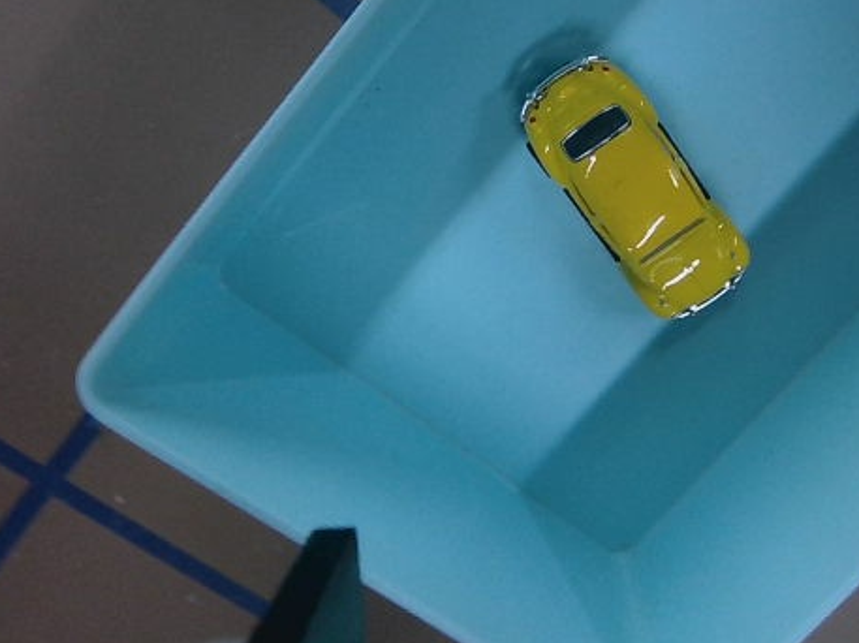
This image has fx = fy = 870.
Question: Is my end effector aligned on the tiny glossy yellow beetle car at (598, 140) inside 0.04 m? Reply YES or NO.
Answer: NO

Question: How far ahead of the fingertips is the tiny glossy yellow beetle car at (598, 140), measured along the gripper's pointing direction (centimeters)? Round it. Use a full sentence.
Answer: In the gripper's forward direction, the gap from the tips to the tiny glossy yellow beetle car at (598, 140) measures 16 cm.

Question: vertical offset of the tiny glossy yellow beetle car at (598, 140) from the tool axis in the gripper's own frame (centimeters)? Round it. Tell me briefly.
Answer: It's 7 cm up.

